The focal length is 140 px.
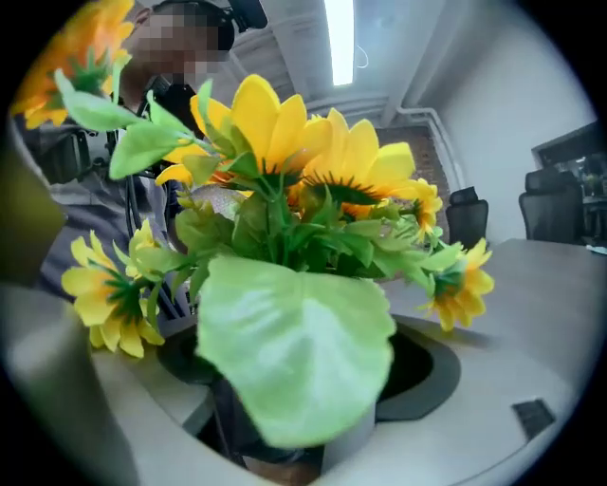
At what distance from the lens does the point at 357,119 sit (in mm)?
1669

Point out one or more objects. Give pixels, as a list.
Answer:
- large green leaf [293, 360]
- pot [364, 431]

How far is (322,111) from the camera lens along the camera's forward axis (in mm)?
1413

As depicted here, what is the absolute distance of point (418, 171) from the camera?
1603 mm

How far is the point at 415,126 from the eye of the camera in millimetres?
1525

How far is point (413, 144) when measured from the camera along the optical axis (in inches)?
61.87

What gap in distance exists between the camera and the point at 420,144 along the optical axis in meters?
1.550
